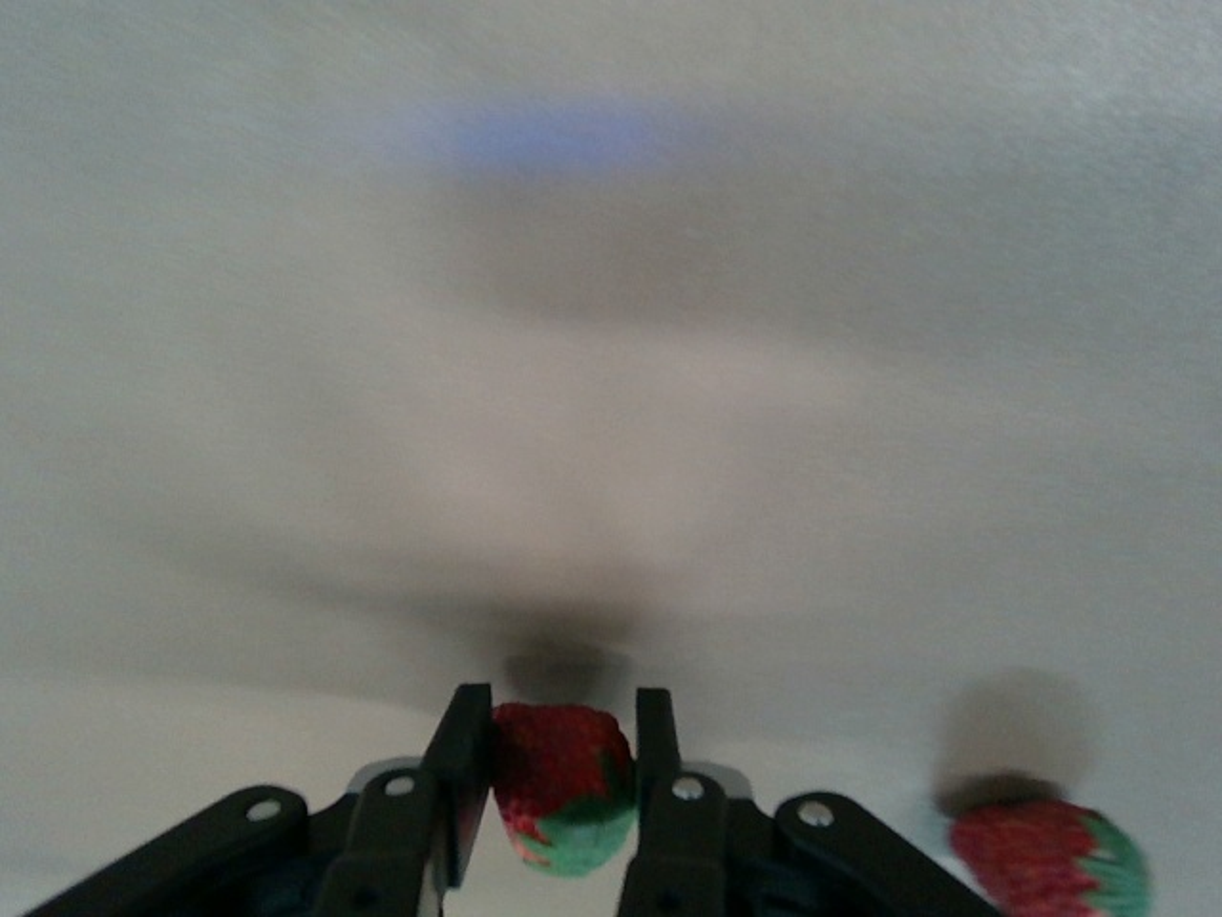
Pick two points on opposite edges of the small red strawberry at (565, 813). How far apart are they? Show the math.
Real size ≈ 3.2 cm
Edge pixels: (565, 705), (565, 875)
Size in the image = 875 − 705 = 170 px
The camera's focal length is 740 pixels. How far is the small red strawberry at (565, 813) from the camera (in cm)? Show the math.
Distance from the camera = focal length × real size ÷ size in the image = 740 × 3.2 ÷ 170 = 13.9 cm
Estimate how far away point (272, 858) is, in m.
0.10
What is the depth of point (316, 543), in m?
0.15
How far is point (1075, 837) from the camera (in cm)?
16.5
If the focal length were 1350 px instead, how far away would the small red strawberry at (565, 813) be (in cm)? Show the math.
Distance from the camera = focal length × real size ÷ size in the image = 1350 × 3.2 ÷ 170 = 25.4 cm
